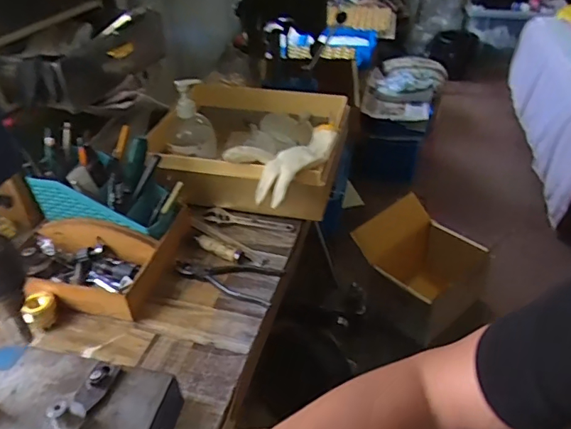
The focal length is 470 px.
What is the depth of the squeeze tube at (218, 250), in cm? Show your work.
Opposite edges: (194, 237), (248, 260)
Actual size parallel to the image plane ≈ 8.7 cm
Apparent size = √((248 − 194)² + (260 − 237)²) = 59 px
Distance = focal length × actual size / apparent size = 470 × 8.7 / 59 = 69.3 cm
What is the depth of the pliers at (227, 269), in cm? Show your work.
Opposite edges: (175, 264), (284, 273)
Actual size parallel to the image plane ≈ 15.2 cm
Apparent size = √((284 − 175)² + (273 − 264)²) = 109 px
Distance = focal length × actual size / apparent size = 470 × 15.2 / 109 = 65.5 cm
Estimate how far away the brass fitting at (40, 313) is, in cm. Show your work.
Opposite edges: (39, 292), (39, 330)
Actual size parallel to the image plane ≈ 4.8 cm
Apparent size = 330 − 292 = 38 px
Distance = focal length × actual size / apparent size = 470 × 4.8 / 38 = 59.4 cm
